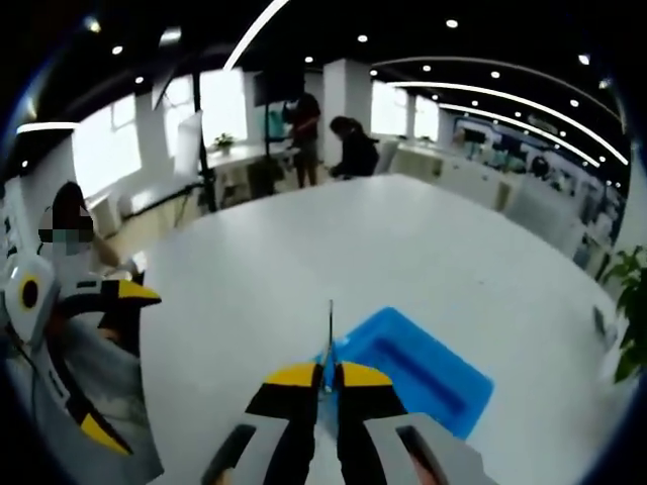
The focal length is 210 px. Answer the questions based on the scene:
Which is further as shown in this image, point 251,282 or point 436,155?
point 436,155

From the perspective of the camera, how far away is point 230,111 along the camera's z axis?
3.127 metres

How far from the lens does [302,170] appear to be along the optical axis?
2.484 metres

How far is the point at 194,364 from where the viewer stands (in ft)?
0.735

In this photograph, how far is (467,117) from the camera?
3.971 meters

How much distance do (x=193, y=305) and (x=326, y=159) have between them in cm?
415.6

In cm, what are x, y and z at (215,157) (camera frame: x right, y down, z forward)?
(-139.6, -126.2, 222.8)

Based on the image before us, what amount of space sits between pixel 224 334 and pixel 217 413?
0.396 ft

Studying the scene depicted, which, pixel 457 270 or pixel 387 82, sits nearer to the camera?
pixel 457 270

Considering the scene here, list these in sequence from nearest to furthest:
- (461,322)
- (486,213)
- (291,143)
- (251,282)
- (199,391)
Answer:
(199,391)
(461,322)
(251,282)
(486,213)
(291,143)

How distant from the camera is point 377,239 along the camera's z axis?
1.596ft

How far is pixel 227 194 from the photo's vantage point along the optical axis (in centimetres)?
206.7

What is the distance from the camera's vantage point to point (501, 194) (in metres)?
1.811

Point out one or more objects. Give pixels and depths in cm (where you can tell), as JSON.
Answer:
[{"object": "tweezers", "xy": [329, 338]}, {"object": "container", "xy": [426, 380], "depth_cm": 21.0}]

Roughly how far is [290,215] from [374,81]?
5.064 metres

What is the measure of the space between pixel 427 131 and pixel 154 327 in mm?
6653

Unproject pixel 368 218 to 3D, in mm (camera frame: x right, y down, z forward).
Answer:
(116, -106, 581)

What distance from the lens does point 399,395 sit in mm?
200
